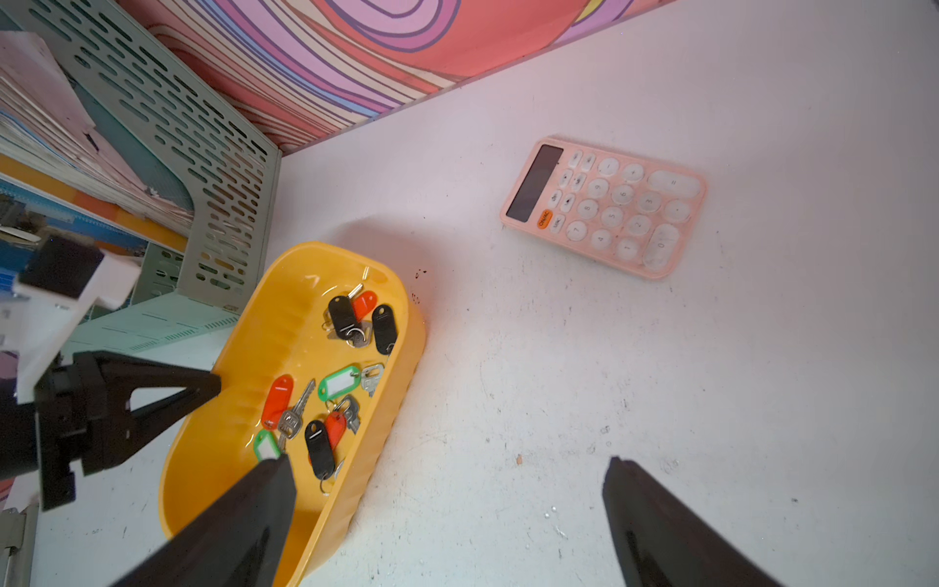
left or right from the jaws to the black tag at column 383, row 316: Left.
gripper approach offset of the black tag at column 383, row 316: 218 mm.
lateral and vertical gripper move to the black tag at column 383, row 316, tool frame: 72 mm left, then 77 mm down.
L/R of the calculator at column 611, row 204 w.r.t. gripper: Right.
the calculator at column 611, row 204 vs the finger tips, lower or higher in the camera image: Higher.
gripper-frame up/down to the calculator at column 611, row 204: 29 mm up.
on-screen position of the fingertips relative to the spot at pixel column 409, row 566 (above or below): Above.
